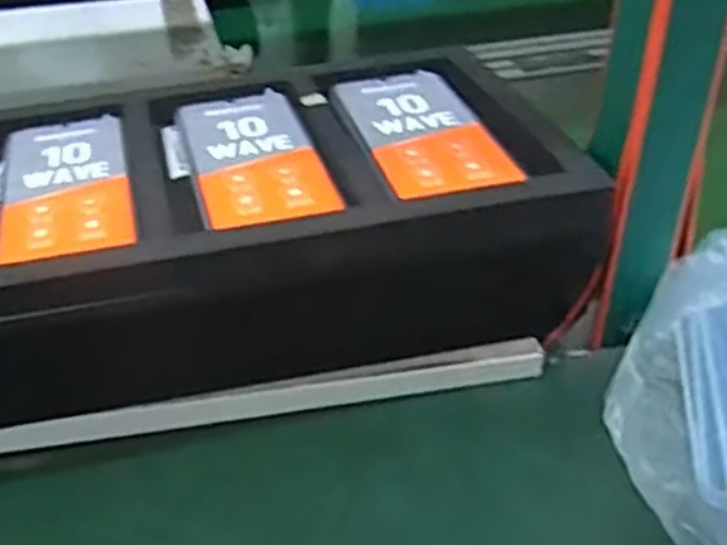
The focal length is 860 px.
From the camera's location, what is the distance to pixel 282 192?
1.593 feet

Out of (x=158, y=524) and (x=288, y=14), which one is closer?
(x=158, y=524)

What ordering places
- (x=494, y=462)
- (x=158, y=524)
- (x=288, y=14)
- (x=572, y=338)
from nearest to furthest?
(x=158, y=524), (x=494, y=462), (x=572, y=338), (x=288, y=14)

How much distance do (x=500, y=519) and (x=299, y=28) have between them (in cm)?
108.8

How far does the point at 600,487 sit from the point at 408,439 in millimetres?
109

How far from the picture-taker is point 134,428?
0.517 meters

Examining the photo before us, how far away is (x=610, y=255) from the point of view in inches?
21.52

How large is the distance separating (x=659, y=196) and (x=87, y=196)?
0.335 m

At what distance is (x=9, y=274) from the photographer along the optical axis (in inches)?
16.16

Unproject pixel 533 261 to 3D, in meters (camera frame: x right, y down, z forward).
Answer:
(0.097, -0.007, 0.519)

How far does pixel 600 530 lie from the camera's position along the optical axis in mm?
479

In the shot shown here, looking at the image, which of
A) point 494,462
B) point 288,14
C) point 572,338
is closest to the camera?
point 494,462

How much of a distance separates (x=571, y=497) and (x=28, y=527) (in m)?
0.303

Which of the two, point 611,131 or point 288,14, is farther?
point 288,14

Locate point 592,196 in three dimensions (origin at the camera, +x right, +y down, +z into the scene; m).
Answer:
(0.119, -0.041, 0.473)

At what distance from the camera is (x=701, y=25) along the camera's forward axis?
1.539ft

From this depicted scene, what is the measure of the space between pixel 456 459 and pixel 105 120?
31.4 centimetres

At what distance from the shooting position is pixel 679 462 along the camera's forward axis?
0.501 metres

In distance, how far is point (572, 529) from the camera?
0.481 m

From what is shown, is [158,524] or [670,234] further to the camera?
[670,234]

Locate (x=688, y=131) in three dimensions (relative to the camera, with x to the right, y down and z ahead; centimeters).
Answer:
(18.0, -7.9, 50.7)

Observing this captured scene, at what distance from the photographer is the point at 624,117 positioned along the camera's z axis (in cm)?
49.8

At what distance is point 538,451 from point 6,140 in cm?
38.7
